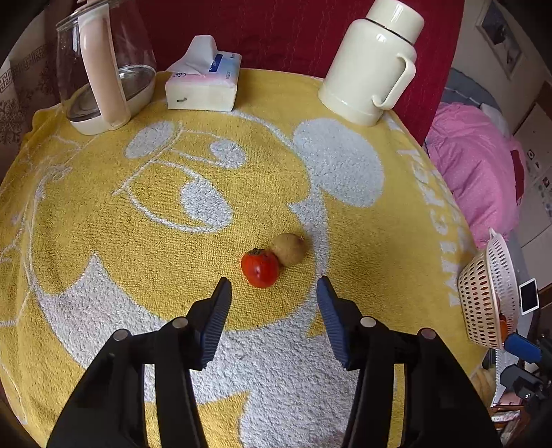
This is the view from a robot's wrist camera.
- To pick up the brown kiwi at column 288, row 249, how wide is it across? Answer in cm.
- Roughly 2.6 cm.
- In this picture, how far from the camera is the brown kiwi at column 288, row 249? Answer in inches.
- Its depth is about 6.3 in.
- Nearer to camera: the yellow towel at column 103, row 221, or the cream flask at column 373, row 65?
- Looks like the yellow towel.
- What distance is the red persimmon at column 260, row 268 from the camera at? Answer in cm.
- Around 14.8 cm.
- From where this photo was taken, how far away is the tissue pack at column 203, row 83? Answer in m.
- Somewhere near 0.207 m.
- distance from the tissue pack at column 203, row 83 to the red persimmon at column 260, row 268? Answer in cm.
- It's about 22.8 cm.
